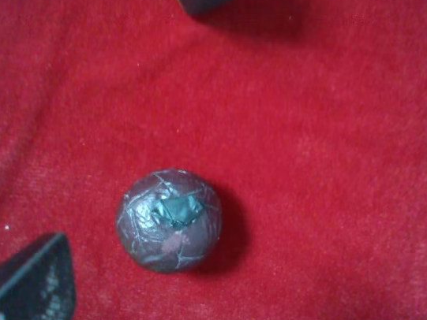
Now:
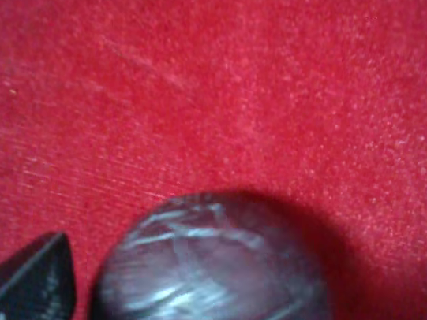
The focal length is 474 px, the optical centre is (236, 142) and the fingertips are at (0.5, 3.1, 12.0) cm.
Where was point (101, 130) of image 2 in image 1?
[124, 159]
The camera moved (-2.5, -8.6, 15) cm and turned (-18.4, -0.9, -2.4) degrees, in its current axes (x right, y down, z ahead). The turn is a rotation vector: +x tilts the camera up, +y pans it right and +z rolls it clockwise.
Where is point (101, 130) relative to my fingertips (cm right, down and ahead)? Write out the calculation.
Same point in image 1: (124, 159)
Lens distortion: small
Corrected for the turn = (124, 159) rotated by (18.4, 0.9, 2.4) degrees = (130, -2)
Parallax in y = -2 - 130 = -132 px
Pixels from centre = -2 - 142 = -144 px
Depth = (focal length * move down - pixels from centre * move ahead) / parallax = (474 * (-8.6) - (-144) * 15) / (-132) = (-4076.4 - (-2160)) / (-132) = -1916.4 / (-132) = 14.5 cm
Right of the camera = (x - centre x) * depth / focal length = (101 - 236) * 14.5 / 474 = -4.1 cm
Down from the camera = (y - centre y) * depth / focal length = (130 - 142) * 14.5 / 474 = -0.4 cm
From the fingertips = (right, down, depth) - fingertips = (-4.1, -0.4, 14.5) - (0.5, 3.1, 12.0) = (-4.6, -3.5, 2.5) cm
If I closed now, would that point be between the fingertips? no
